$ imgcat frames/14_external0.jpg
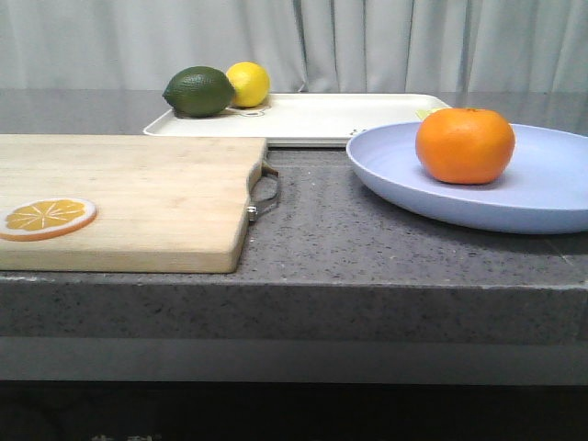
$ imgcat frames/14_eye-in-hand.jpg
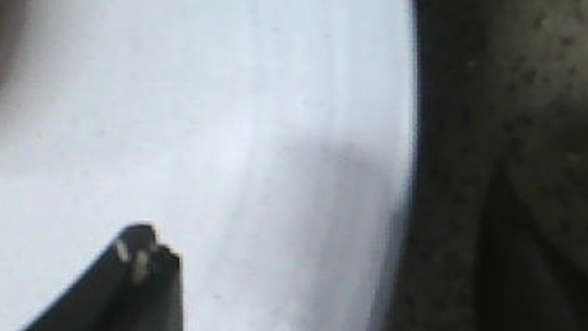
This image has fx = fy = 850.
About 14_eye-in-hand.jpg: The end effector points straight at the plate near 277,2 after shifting 0.9 centimeters to the left and 2.4 centimeters up.
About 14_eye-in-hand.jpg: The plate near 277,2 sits 15.6 centimeters from the camera.
